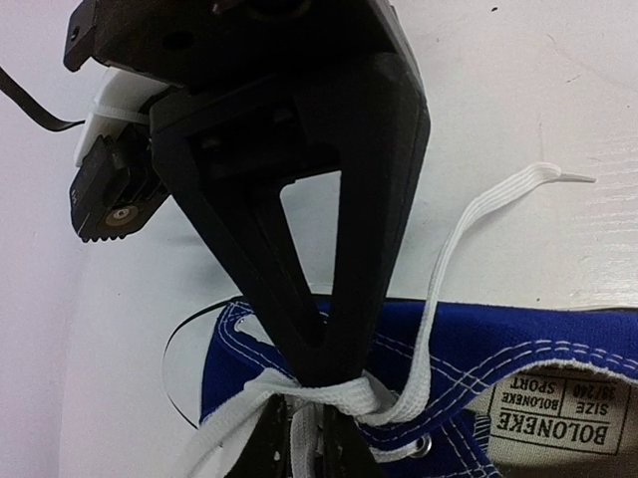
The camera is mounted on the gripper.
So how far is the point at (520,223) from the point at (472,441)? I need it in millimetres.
Around 97 mm.
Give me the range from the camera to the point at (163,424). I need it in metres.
It's about 0.218 m away.
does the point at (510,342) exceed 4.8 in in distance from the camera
no
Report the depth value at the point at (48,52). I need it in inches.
About 15.4 in from the camera.
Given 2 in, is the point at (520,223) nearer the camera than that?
no
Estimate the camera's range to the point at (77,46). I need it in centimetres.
I'd say 5.2 cm.
